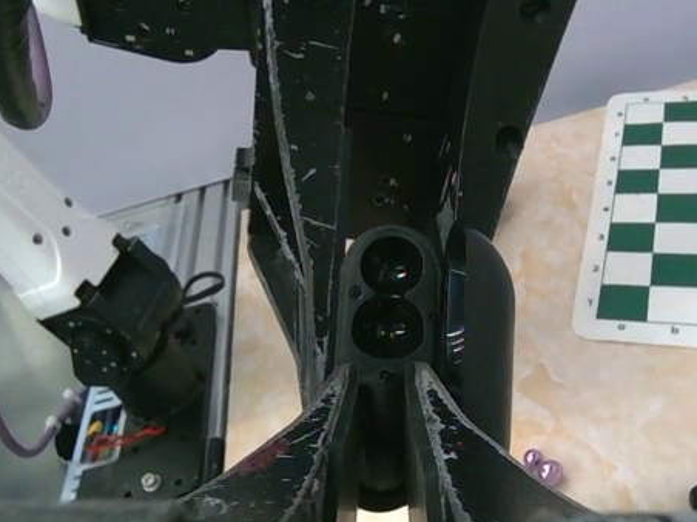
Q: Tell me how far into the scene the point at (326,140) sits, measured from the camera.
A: Somewhere near 163 mm.
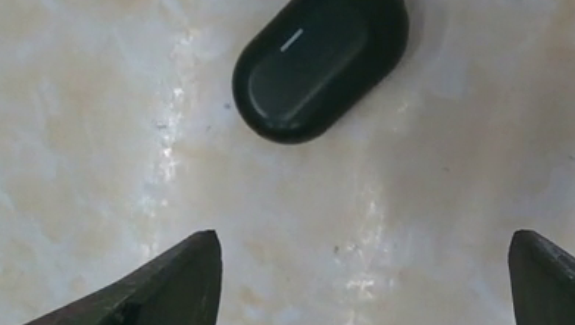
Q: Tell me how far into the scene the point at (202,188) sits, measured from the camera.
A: Somewhere near 252 mm.
